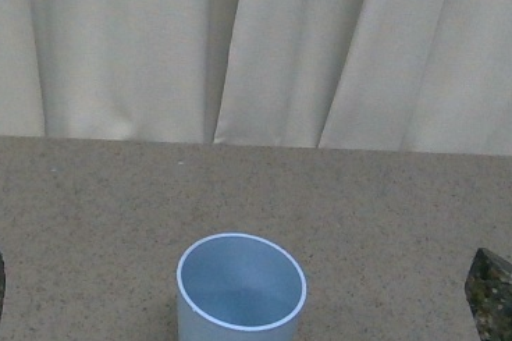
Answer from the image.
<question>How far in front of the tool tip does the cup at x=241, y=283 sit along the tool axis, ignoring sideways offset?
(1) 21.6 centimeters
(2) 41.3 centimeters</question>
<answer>(1)</answer>
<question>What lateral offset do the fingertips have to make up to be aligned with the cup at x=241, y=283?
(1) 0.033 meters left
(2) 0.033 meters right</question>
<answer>(2)</answer>
